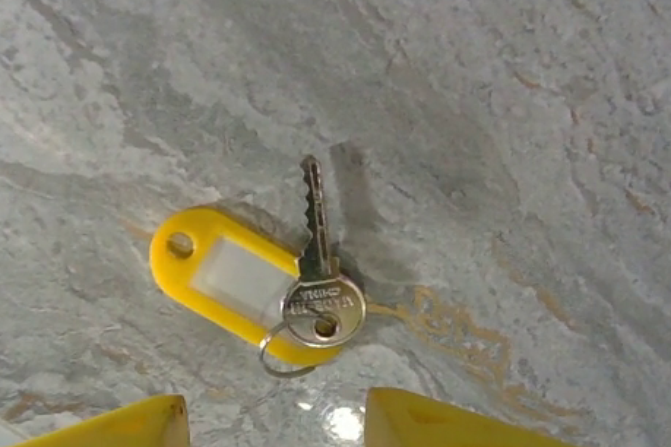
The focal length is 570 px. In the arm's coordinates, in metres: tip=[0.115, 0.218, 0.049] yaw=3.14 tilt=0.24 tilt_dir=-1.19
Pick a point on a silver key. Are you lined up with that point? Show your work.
Silver key: at (316, 276)
Where the gripper would land: (290, 326)
Error right in the image ≈ 0.006 m
Error up in the image ≈ 0.012 m
Image right, in the arm's axes = (cos(yaw), sin(yaw)) = (cos(3.14), sin(3.14)) = (-1.000, 0.002)
Image up, in the arm's axes = (-sin(yaw), cos(yaw)) = (-0.002, -1.000)
Move = error right × image right + error up × image up = 0.006 × (-1.000, 0.002) + 0.012 × (-0.002, -1.000) = (-0.006, -0.012) m
New position = tip + move = (0.115, 0.218) + (-0.006, -0.012) = (0.109, 0.206) m
Distance to move = √((-0.006)² + (-0.012)²) = 0.013 m
Lined up (within 0.02 m)? 0.013 < 0.02, so yes
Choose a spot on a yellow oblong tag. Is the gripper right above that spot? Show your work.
Yellow oblong tag: at (227, 273)
Where the gripper would land: (290, 326)
Error right in the image ≈ -0.014 m
Error up in the image ≈ 0.012 m
Image right, in the arm's axes = (cos(yaw), sin(yaw)) = (cos(3.14), sin(3.14)) = (-1.000, 0.002)
Image up, in the arm's axes = (-sin(yaw), cos(yaw)) = (-0.002, -1.000)
Move = error right × image right + error up × image up = -0.014 × (-1.000, 0.002) + 0.012 × (-0.002, -1.000) = (0.014, -0.012) m
New position = tip + move = (0.115, 0.218) + (0.014, -0.012) = (0.129, 0.206) m
Distance to move = √(0.014² + (-0.012)²) = 0.018 m
Lined up (within 0.02 m)? 0.018 < 0.02, so yes
